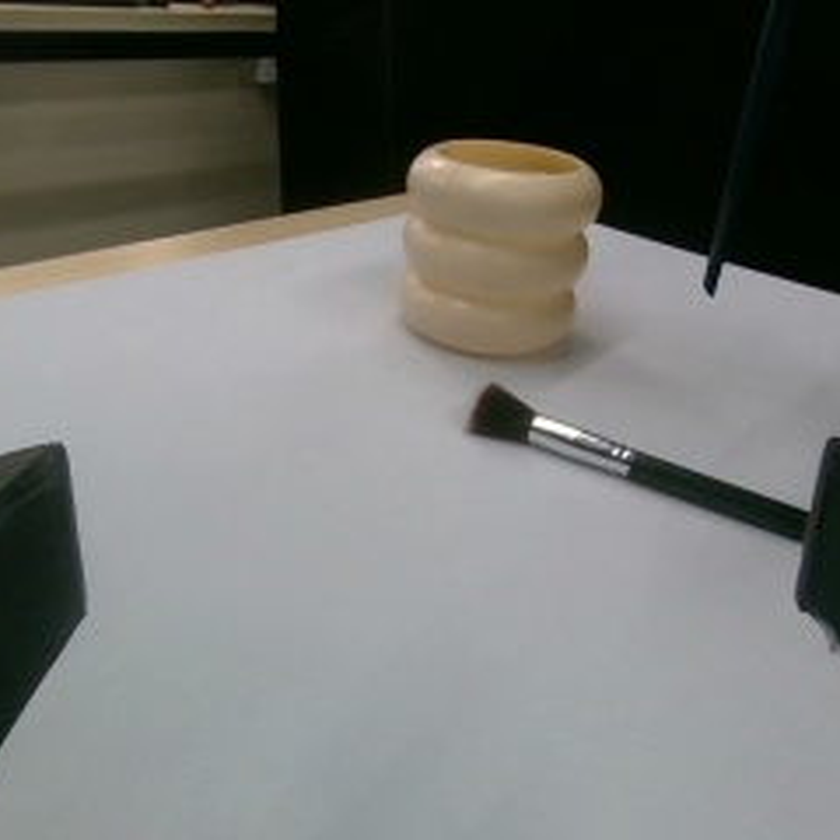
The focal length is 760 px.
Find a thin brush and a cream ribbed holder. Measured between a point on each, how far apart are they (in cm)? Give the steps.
Thin brush: pixel (505, 421), depth ≈ 33.9 cm
Cream ribbed holder: pixel (505, 197), depth ≈ 36.5 cm
Difference in the image plane ≈ 10.8 cm
Depth difference = 36.5 - 33.9 = 2.6 cm
Distance = √(difference in the image plane² + depth difference²) = √(10.8² + 2.6²) = 11.1 cm
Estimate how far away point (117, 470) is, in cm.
30.2
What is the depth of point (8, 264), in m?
1.56
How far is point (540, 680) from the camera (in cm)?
22.6
